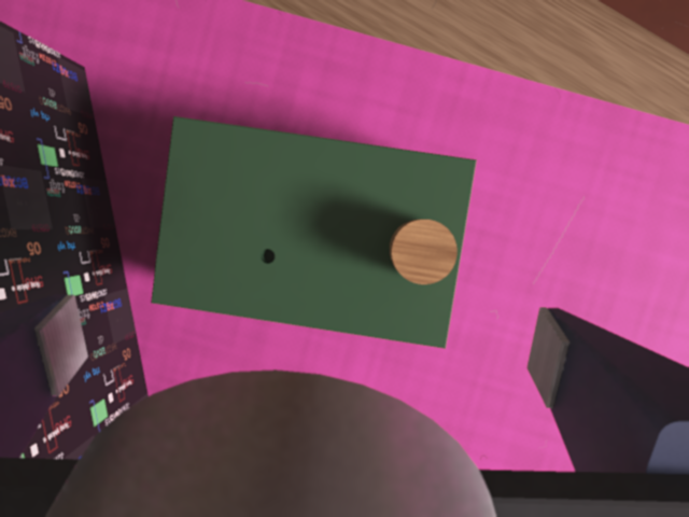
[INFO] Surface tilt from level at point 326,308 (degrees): 0
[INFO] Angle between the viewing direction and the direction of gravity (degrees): 5
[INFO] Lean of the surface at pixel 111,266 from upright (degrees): 0
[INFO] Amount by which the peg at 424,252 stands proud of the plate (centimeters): 2.0
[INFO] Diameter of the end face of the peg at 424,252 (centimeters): 2.2
